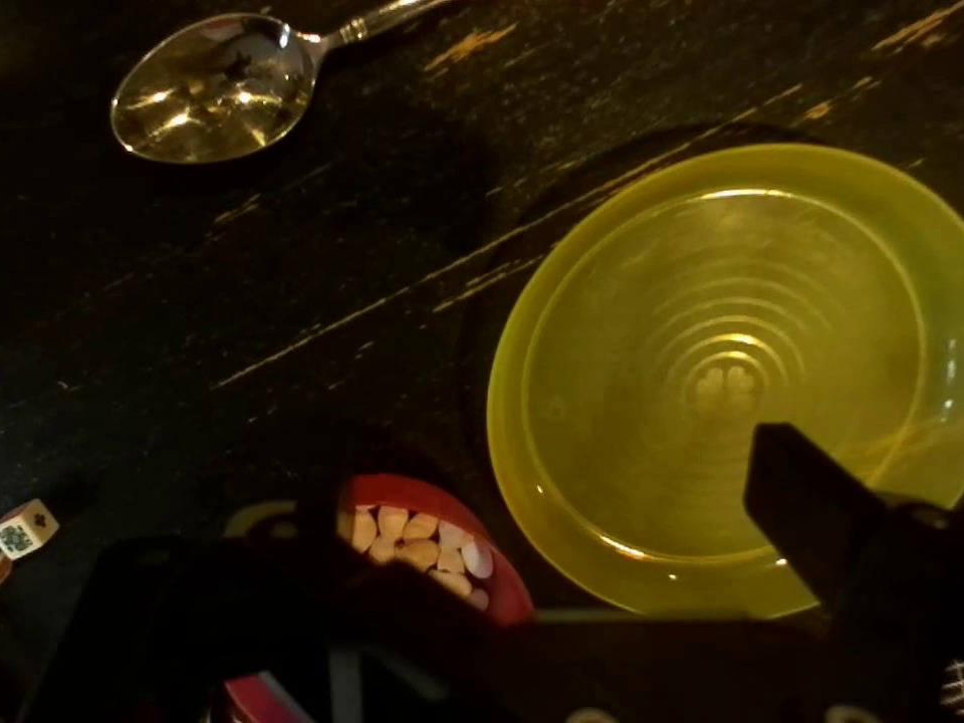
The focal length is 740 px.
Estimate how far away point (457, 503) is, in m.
0.284
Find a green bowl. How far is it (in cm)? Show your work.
Pixel: (622, 331)
Edges: (526, 536), (961, 219)
Size in the image = √((961 − 526)² + (536 − 219)²) = 538 px
Physical size ≈ 18.7 cm
Distance from the camera = focal length × physical size ÷ size in the image = 740 × 18.7 ÷ 538 = 25.7 cm
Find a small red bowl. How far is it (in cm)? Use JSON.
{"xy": [505, 591], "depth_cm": 28.5}
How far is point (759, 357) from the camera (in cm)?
27.8
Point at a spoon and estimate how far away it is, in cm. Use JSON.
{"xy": [210, 90], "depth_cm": 24.1}
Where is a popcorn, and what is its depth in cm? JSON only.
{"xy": [418, 543], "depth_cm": 29.0}
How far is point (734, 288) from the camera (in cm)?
26.9
